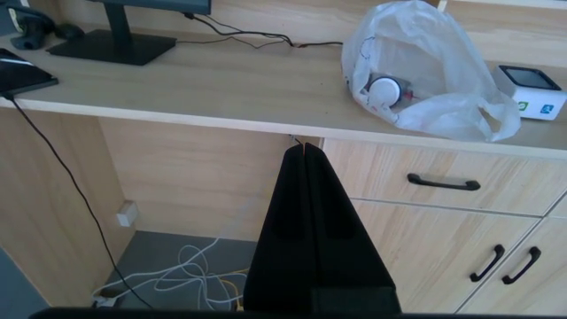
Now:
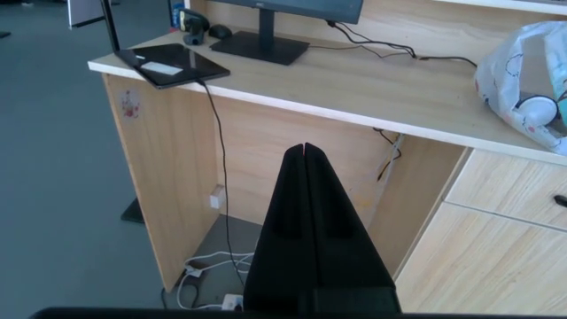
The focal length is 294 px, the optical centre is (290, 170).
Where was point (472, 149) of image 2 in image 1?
[324, 139]
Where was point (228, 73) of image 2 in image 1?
[54, 81]
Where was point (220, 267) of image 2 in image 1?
[138, 289]
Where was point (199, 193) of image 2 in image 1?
[96, 215]
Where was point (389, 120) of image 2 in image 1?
[235, 117]
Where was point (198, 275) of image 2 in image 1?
[111, 304]
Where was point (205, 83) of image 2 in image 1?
[13, 97]
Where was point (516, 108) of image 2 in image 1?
[365, 90]
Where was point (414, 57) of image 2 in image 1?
[291, 45]
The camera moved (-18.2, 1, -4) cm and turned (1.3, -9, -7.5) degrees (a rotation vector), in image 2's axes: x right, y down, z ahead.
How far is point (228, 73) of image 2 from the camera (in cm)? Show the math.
Match in image 1: (54, 81)
Lens distortion: too large to triangulate
Depth ≈ 62.3 cm
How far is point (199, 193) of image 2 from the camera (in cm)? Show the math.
Match in image 1: (96, 215)
Lens distortion: small
Corrected for the turn = (96, 215) rotated by (-1.3, 9, 7.5) degrees = (152, 197)
Parallax in x = 152 - 199 = -47 px
Pixels from centre = 152 - 290 = -138 px
Depth = (focal length · move right - pixels from centre · move ahead) / parallax = (294 · (-18.2) - (-138) · (-4)) / (-47) = (-5350.8 - 552) / (-47) = -5902.8 / (-47) = 125.6 cm
